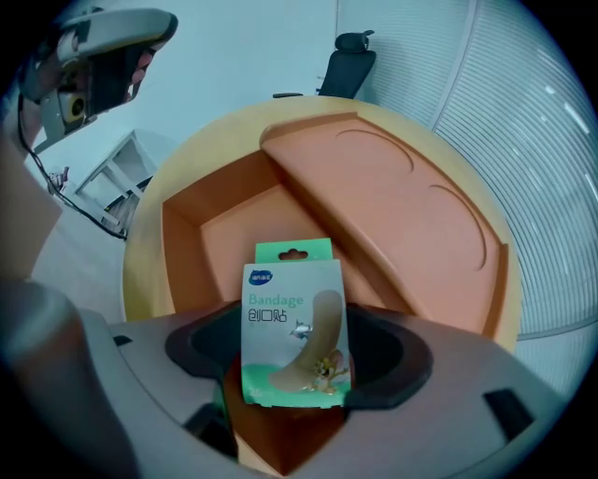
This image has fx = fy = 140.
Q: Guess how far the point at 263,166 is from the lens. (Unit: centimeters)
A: About 13.9cm
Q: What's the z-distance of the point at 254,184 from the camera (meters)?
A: About 0.151m
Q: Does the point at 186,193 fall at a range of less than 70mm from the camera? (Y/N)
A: N
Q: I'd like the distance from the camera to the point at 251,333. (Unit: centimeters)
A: About 6.8cm
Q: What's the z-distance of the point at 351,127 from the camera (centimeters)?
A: About 13.2cm
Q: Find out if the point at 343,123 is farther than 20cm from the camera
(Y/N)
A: N
